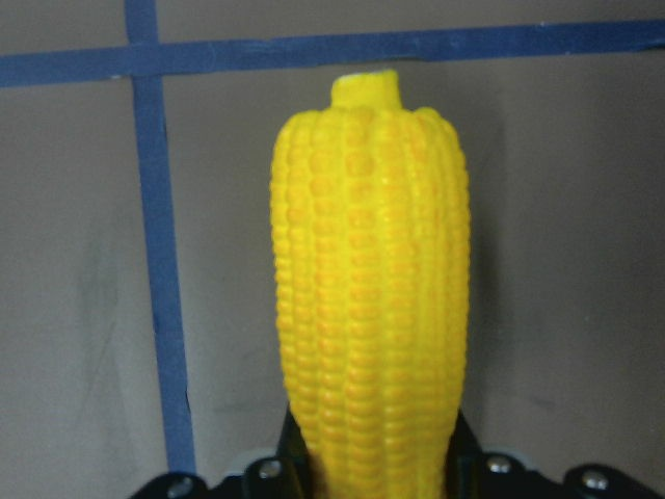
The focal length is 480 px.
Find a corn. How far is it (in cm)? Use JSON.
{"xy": [370, 198], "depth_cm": 10.6}
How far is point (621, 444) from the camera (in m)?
0.164
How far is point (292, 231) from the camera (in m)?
0.112
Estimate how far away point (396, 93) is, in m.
0.119
